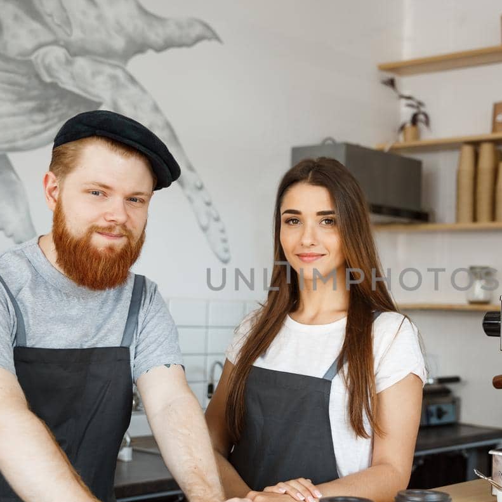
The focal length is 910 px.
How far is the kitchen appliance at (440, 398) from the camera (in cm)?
450.8
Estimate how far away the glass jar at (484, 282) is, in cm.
461.3
